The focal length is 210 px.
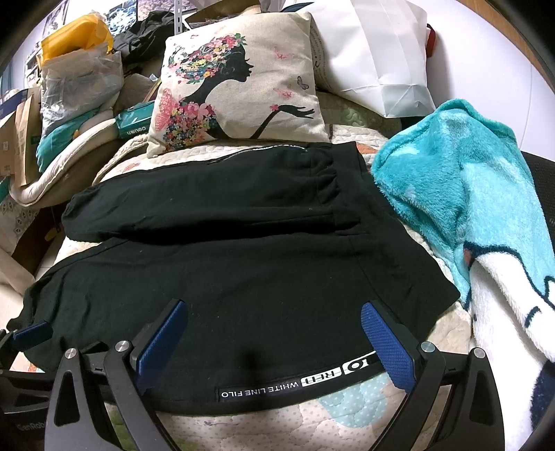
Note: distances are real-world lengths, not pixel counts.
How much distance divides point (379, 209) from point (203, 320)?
202 mm

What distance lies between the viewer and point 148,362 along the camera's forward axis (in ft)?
0.198

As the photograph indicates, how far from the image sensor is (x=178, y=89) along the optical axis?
12.17 inches

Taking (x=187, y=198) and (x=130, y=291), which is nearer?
(x=130, y=291)

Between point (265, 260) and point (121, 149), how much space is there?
1.649 ft

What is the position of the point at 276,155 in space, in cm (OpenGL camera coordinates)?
(0.3, 11.1, -27.1)

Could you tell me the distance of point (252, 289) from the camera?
163 millimetres

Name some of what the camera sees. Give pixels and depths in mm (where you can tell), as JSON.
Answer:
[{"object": "white paper bag", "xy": [378, 52]}, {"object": "cushion", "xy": [239, 80], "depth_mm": 301}, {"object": "strip", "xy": [295, 382], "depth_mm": 118}, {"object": "green packet", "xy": [134, 121], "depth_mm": 397}]

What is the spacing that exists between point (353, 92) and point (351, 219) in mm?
364

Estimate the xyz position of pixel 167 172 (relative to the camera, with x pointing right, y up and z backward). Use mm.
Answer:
(-170, 105, -295)

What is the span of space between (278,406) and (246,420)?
2.6cm

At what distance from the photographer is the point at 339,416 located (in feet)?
0.350

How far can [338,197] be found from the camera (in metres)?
0.230

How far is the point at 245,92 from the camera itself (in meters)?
0.308

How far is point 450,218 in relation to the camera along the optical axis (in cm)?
16.4

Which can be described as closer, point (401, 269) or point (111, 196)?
point (401, 269)

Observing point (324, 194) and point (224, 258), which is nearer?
point (224, 258)

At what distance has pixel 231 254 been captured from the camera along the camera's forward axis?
0.614 ft
